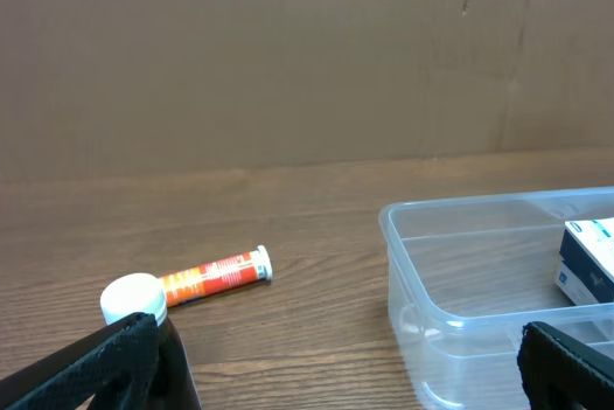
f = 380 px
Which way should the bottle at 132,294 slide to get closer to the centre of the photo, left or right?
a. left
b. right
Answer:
b
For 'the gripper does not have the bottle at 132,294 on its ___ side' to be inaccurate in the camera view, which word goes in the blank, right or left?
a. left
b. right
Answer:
a
